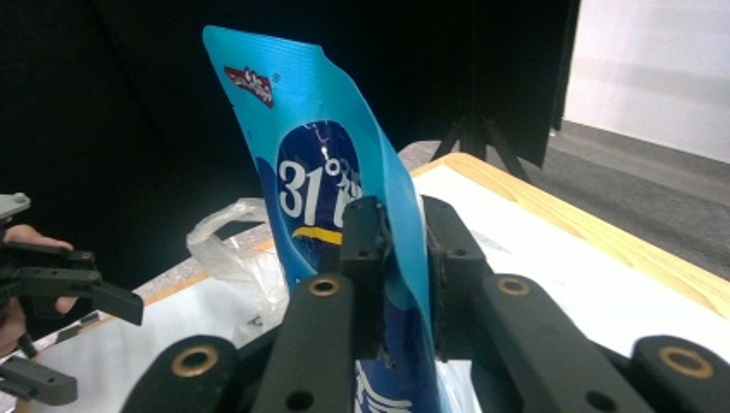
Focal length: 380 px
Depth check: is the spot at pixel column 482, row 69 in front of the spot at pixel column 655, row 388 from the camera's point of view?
No.
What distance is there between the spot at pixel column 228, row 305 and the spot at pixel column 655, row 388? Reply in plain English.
The distance of the spot at pixel column 228, row 305 from the spot at pixel column 655, row 388 is about 37.7cm.
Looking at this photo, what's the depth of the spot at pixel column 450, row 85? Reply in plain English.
The depth of the spot at pixel column 450, row 85 is 138.9cm.
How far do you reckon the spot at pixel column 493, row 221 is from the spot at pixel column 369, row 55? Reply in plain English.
The spot at pixel column 493, row 221 and the spot at pixel column 369, row 55 are 101.8cm apart.
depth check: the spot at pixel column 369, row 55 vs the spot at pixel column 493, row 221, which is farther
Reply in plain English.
Of the spot at pixel column 369, row 55 and the spot at pixel column 493, row 221, the more distant from the viewpoint is the spot at pixel column 369, row 55.
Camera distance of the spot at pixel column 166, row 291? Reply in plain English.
Measured from the camera, the spot at pixel column 166, row 291 is 40.9cm away.
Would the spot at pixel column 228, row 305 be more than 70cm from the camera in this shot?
No.
